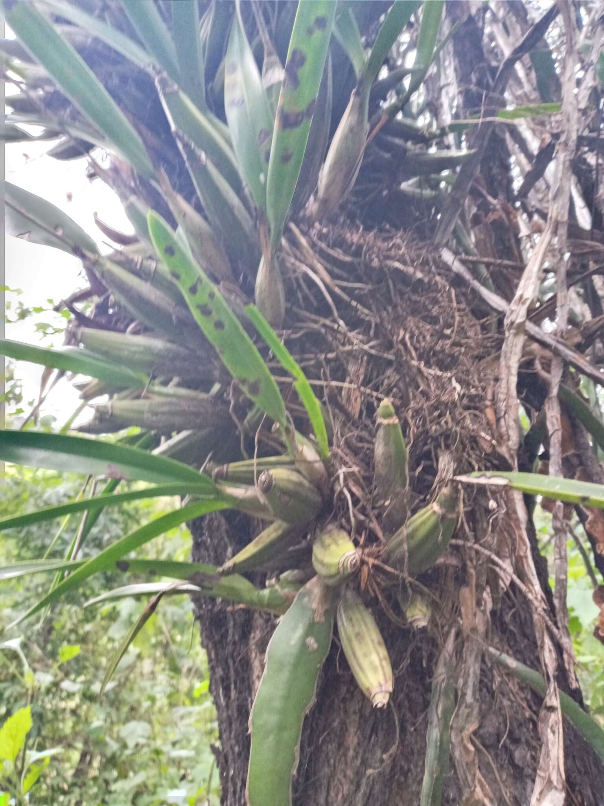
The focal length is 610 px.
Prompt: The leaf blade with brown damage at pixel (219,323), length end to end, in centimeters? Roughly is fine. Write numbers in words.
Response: nineteen centimetres

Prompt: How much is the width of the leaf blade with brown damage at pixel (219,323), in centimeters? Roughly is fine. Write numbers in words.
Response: three centimetres

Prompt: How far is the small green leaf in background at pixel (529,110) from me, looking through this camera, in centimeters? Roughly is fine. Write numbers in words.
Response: seventy centimetres

